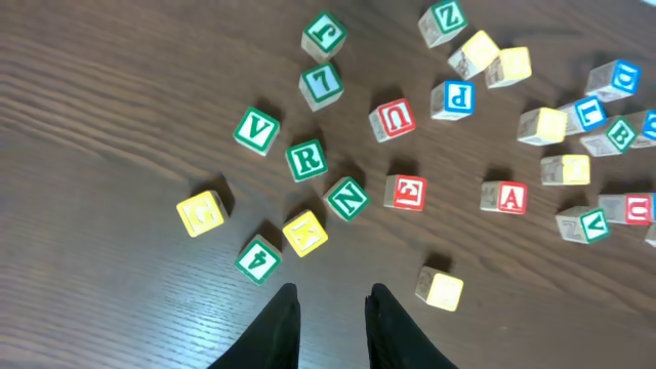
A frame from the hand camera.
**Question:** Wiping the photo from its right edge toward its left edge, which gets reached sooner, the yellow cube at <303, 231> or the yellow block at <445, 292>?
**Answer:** the yellow block

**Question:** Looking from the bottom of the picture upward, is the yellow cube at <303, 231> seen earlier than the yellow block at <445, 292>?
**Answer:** no

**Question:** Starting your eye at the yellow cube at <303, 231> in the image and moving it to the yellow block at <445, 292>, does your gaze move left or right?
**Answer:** right

